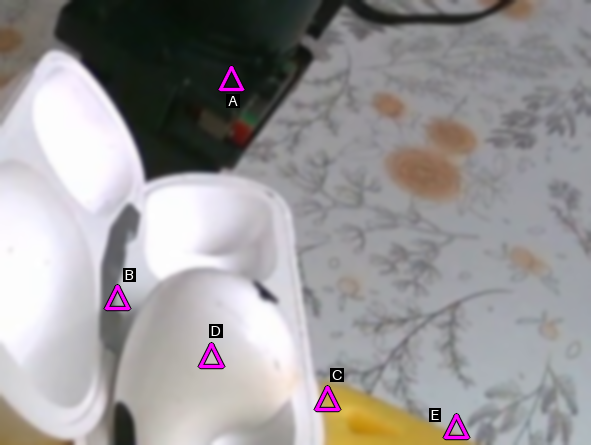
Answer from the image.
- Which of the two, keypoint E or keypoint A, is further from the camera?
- keypoint E
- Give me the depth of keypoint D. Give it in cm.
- about 6.8 cm
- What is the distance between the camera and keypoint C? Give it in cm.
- about 8.3 cm
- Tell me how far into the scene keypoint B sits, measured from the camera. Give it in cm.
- about 8.4 cm
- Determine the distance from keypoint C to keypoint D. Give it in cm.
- about 2.0 cm
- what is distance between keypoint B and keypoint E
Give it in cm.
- about 28.2 cm
